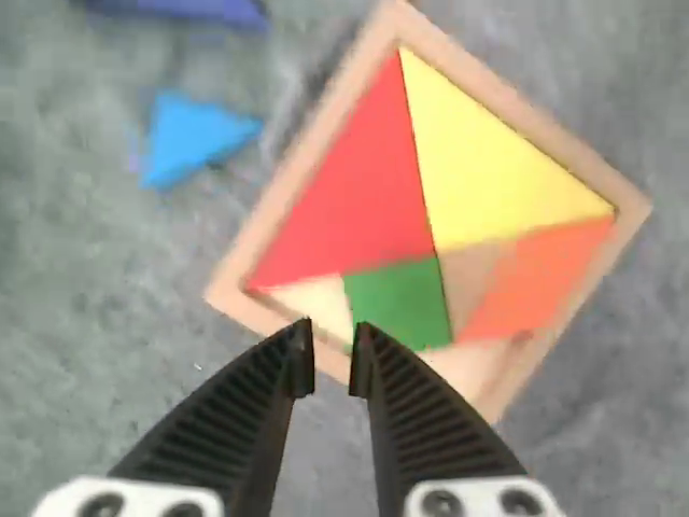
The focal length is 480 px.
Operator: the depth at the wooden tray at (517,117) (cm)? Number only.
Robot: 16.9
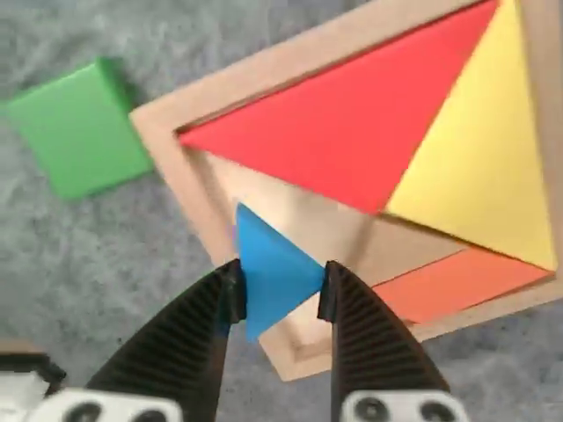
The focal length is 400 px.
Operator: the depth at pixel (156,103) (cm)? Number only.
Robot: 11.7
